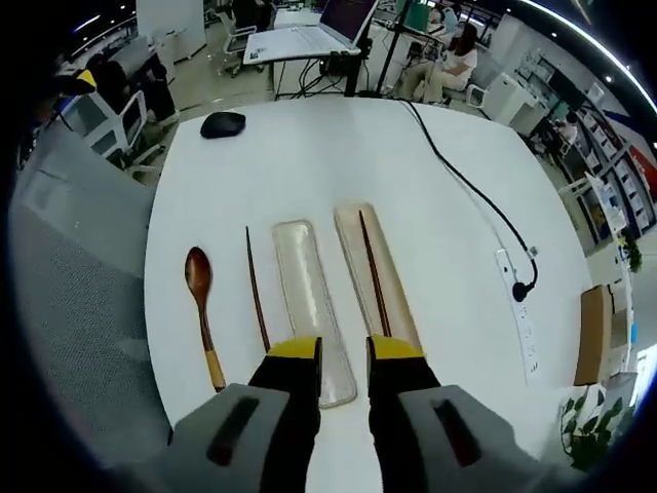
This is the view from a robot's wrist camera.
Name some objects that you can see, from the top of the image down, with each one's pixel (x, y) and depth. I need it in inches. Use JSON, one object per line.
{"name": "black computer mouse", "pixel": [218, 124], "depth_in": 13.1}
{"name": "beige rectangular tray", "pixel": [348, 226], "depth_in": 11.8}
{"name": "wooden spoon", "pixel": [197, 266], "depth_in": 9.1}
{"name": "black power cord", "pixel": [519, 290], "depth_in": 11.3}
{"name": "beige rectangular tray", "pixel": [309, 306], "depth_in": 9.8}

